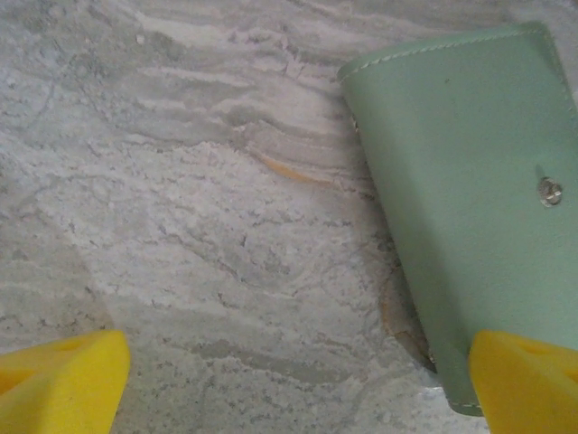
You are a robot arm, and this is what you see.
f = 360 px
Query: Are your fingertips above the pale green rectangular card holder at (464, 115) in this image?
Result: No.
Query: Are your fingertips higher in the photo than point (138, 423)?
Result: Yes.
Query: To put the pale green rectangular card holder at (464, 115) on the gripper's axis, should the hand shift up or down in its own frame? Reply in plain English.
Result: In the end effector's frame, the vertical direction toward the pale green rectangular card holder at (464, 115) is up.
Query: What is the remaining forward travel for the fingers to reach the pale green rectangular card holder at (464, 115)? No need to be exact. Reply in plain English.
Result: The approach depth from the fingertips to the pale green rectangular card holder at (464, 115) is about 3 centimeters.
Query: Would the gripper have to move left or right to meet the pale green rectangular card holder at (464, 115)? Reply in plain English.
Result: To grasp the pale green rectangular card holder at (464, 115), the jaws have to slide right.
